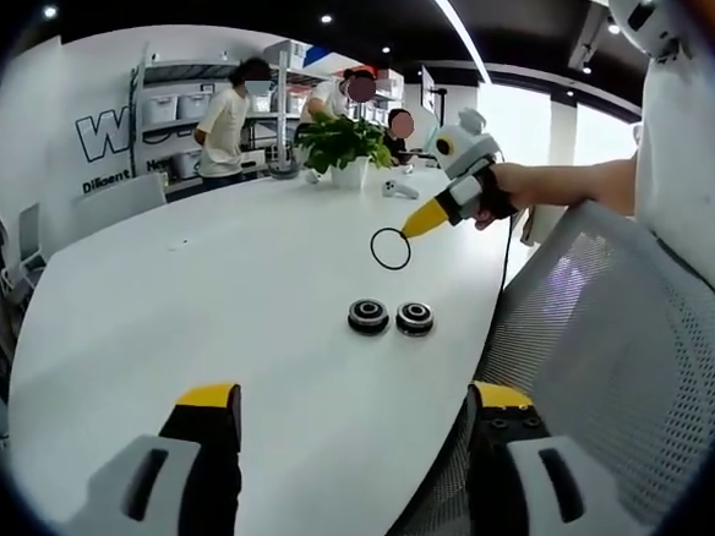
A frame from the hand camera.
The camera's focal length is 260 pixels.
> The surface at (213, 214) — depth? Reply in plain English.
Roughly 66.7 cm.
> how far away is the surface at (561, 203) from the camera in this shot
Reply in plain English.
25.8 cm from the camera.
> Could you estimate how far the surface at (290, 321) is from the camera? Reply in plain English.
I'd say 28.4 cm.
> Which is more close to camera, the surface at (485, 256) or the surface at (398, 180)? Reply in plain English.
Should be the surface at (485, 256).
